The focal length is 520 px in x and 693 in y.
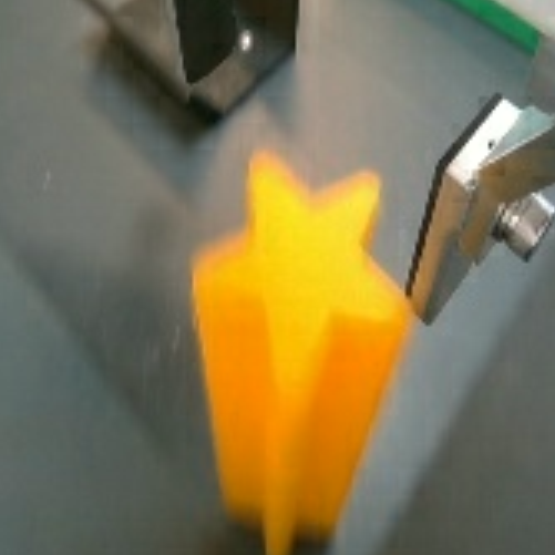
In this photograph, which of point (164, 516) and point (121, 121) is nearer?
point (164, 516)

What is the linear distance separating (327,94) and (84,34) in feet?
0.616

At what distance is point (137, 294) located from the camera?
297 millimetres

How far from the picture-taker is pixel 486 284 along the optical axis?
1.006ft

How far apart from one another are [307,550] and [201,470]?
0.191ft

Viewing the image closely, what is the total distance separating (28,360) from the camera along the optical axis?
242mm

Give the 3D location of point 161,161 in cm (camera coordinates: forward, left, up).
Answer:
(34.0, 7.6, 5.7)

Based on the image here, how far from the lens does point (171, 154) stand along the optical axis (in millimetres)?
342

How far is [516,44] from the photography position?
1.312 feet

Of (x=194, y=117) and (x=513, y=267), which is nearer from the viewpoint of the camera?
(x=513, y=267)

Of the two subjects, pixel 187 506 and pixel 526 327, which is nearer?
pixel 187 506

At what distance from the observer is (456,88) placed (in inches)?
14.85

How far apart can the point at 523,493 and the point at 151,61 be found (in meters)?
0.276

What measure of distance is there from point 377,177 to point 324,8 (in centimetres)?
13.8

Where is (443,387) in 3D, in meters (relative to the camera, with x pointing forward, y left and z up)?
(0.278, -0.089, -0.044)

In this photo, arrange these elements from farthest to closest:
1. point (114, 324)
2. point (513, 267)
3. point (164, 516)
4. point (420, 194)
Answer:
point (420, 194) > point (513, 267) > point (114, 324) > point (164, 516)

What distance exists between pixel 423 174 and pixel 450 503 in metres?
0.170

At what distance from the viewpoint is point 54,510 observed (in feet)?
0.646

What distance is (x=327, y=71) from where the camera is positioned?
381 millimetres

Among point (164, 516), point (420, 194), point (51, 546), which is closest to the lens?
point (51, 546)

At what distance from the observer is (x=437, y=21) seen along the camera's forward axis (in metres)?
0.409

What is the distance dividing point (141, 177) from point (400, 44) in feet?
0.696

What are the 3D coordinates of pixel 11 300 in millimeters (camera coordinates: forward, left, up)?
(264, 135, -9)
